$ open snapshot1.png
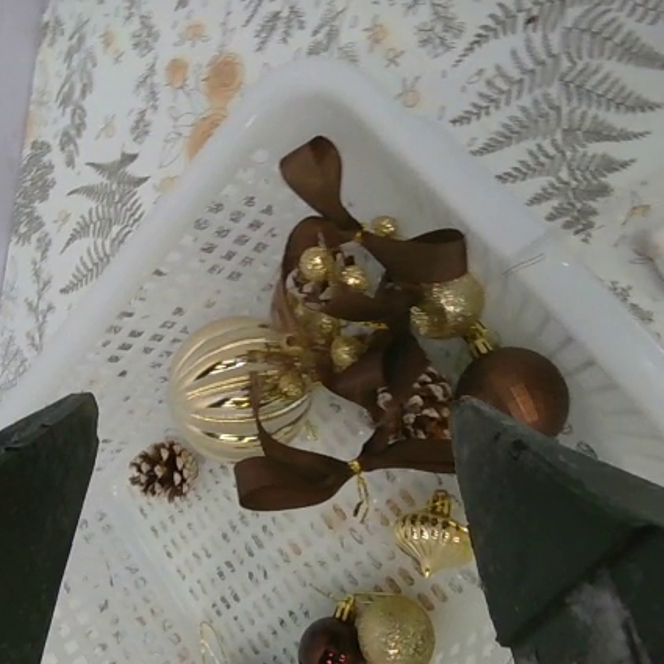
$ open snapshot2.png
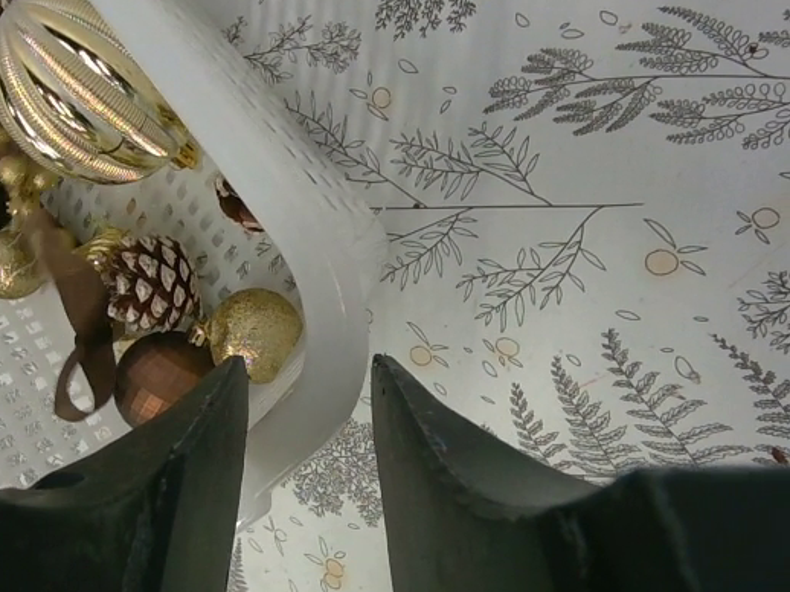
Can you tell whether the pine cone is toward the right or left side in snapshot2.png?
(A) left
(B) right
(A) left
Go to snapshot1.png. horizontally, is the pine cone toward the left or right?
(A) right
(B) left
(B) left
